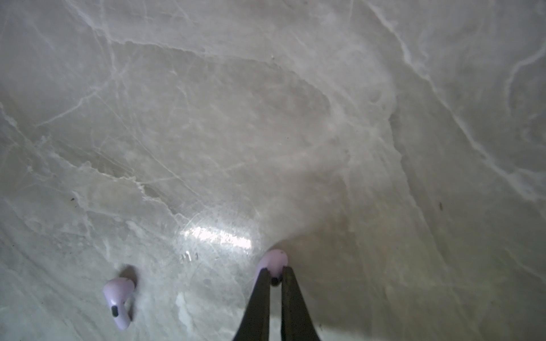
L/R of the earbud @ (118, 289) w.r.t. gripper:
Left
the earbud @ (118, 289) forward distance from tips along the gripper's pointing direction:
0.009 metres
